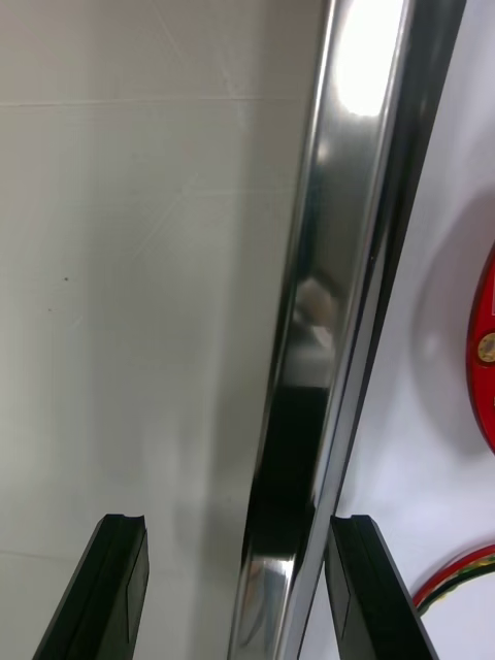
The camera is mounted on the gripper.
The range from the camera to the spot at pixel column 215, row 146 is 3.3 inches.
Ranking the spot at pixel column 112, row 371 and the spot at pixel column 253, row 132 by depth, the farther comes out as the spot at pixel column 112, row 371.
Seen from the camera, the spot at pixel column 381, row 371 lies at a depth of 3.8 inches.
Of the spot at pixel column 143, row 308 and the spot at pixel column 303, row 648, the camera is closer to the spot at pixel column 143, row 308.
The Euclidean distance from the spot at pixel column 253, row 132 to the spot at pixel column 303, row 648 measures 6.0 inches.
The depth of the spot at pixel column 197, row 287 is 3.7 inches.
